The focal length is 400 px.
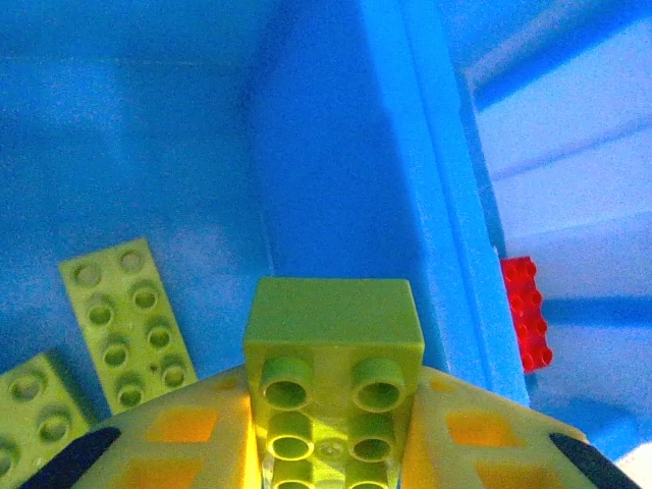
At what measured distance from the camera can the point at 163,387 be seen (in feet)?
0.492

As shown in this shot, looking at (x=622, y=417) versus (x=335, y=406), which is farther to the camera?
(x=622, y=417)

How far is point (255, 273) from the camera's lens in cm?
17.9

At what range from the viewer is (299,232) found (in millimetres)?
156

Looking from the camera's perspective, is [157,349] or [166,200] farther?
[166,200]

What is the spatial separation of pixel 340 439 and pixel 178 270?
0.367 feet

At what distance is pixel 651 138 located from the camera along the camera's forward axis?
0.172 m

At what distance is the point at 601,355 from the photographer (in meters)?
0.204

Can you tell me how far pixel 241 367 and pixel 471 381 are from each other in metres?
0.052

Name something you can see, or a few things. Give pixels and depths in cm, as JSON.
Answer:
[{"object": "red brick", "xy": [526, 311], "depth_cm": 22.0}, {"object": "lime green brick", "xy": [333, 347], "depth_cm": 6.8}]

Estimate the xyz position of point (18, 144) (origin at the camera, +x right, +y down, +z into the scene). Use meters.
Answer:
(-0.116, -0.038, 0.148)

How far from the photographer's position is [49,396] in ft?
0.427

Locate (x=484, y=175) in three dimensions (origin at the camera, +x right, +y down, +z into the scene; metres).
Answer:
(0.100, -0.043, 0.249)

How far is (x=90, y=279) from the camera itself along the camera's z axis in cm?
14.6

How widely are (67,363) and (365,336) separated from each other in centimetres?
13.1

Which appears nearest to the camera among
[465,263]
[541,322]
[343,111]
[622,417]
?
[465,263]

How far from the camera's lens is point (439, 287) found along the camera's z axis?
0.090 m

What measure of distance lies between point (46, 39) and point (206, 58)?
0.188 feet
